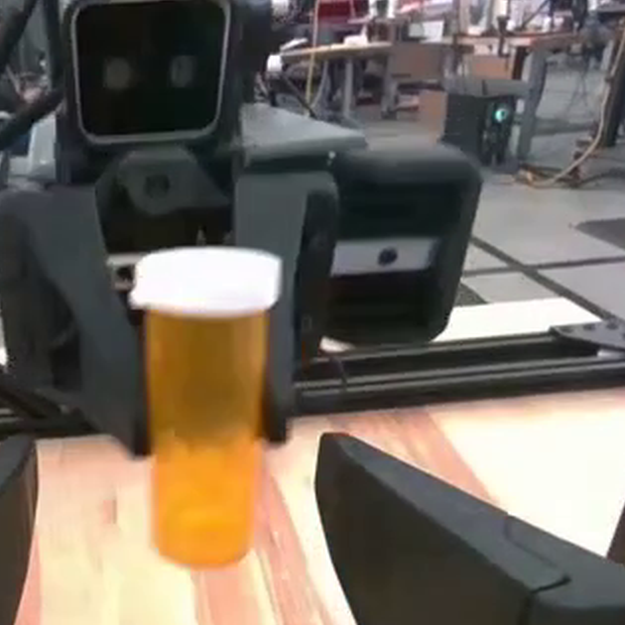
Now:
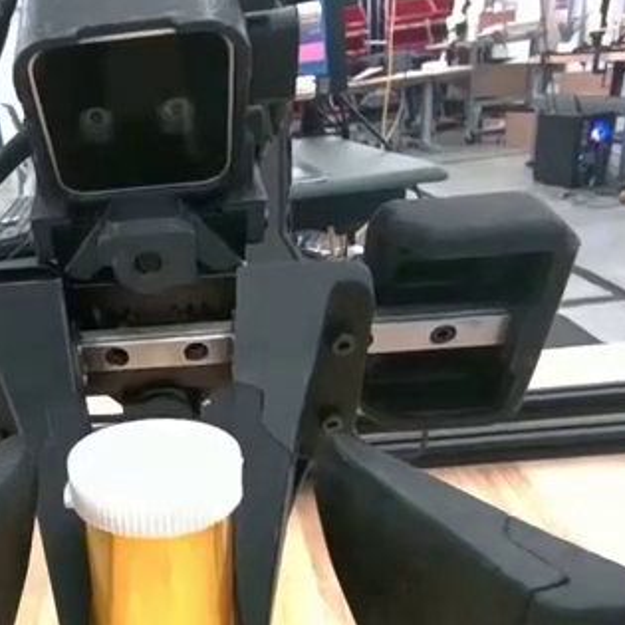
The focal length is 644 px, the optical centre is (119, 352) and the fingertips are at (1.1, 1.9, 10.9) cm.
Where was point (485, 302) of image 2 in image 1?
[417, 233]
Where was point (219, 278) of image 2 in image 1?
[210, 208]
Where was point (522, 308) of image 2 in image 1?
[446, 235]
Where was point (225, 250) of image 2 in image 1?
[215, 189]
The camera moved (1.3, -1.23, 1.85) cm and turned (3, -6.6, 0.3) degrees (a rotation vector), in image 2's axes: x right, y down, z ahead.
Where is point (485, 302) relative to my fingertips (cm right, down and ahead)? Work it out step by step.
In image 1: (417, 233)
Lens distortion: small
With the camera's turn undone = (417, 233) rotated by (-3, 6.6, -0.3) degrees = (509, 259)
Disparity in y = 259 - 302 = -43 px
Pixels from centre = 259 - 352 = -93 px
Depth = (focal length * move down - pixels from centre * move ahead) / disparity = (644 * (-1.23) - (-93) * 1.85) / (-43) = (-792.12 - (-172.05)) / (-43) = -620.07 / (-43) = 14.4 cm
Right of the camera = (x - centre x) * depth / focal length = (485 - 119) * 14.4 / 644 = 8.2 cm
Down from the camera = (y - centre y) * depth / focal length = (302 - 352) * 14.4 / 644 = -1.1 cm
Offset = (right, down, depth) - fingertips = (8.2, -1.1, 14.4) - (1.1, 1.9, 10.9) = (7.1, -3.0, 3.5) cm
Between the fingers? no
